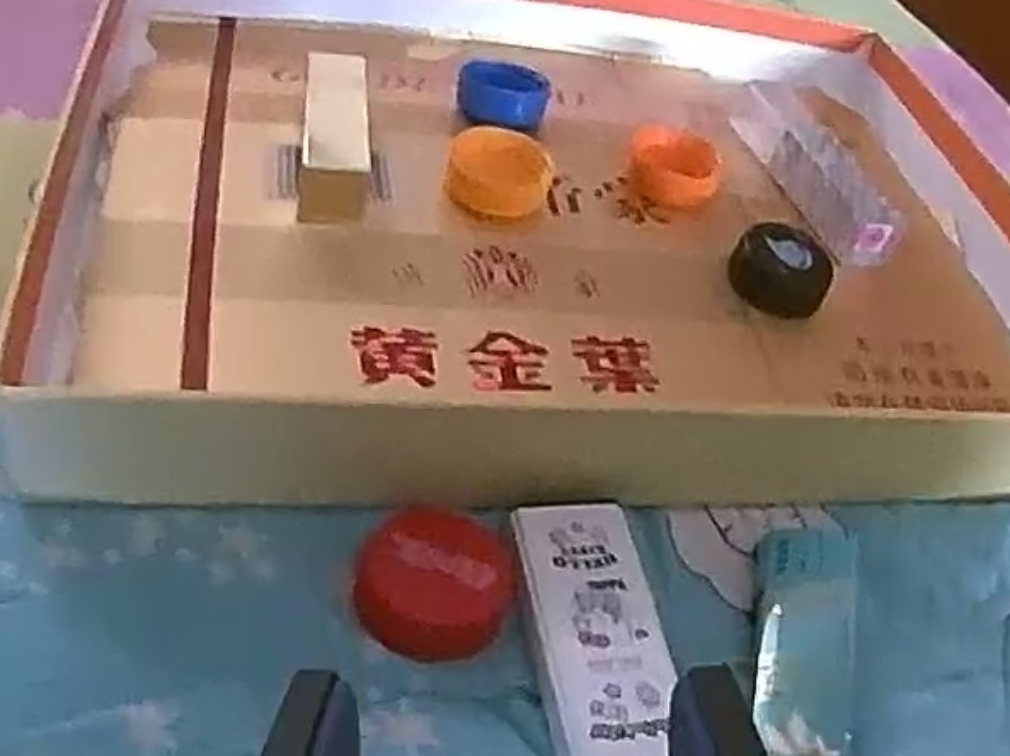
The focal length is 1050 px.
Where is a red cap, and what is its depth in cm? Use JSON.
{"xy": [431, 578], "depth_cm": 19.7}
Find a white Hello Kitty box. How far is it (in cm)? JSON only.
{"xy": [602, 654], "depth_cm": 19.4}
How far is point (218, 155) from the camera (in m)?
0.282
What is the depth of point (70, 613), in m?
0.182
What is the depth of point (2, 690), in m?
0.167
